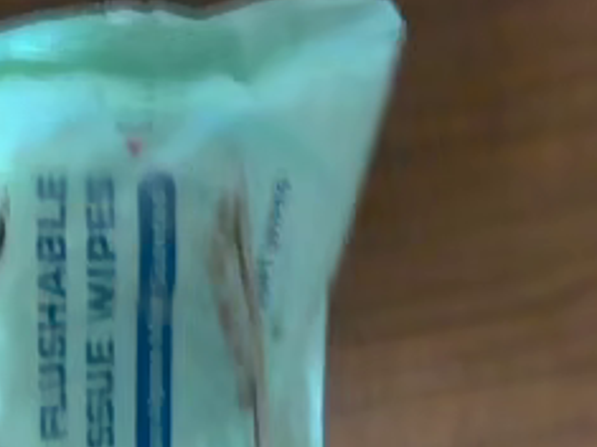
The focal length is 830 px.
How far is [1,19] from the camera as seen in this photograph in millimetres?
127

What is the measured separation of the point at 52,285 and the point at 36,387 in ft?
0.042

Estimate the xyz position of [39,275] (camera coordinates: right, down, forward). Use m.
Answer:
(-0.032, 0.006, 0.097)

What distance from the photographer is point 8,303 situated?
0.097 m

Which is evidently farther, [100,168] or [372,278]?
[372,278]

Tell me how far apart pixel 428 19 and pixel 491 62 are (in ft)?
0.041

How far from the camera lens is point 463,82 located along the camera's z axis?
5.54 inches

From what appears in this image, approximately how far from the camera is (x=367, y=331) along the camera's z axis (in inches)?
5.51

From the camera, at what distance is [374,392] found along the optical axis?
14.1 cm

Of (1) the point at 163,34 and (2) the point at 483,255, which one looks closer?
(1) the point at 163,34

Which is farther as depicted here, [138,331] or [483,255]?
[483,255]

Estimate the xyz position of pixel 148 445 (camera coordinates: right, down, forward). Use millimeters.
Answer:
(-19, 28, 100)

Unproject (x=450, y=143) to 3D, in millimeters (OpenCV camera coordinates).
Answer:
(24, -13, 141)

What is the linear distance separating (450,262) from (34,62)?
0.075 metres

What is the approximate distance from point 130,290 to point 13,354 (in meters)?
0.016

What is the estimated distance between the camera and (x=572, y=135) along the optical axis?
145mm

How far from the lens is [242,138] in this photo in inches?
4.40

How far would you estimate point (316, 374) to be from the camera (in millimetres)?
134

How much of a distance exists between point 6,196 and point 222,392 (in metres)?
0.037

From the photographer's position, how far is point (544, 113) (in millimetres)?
143
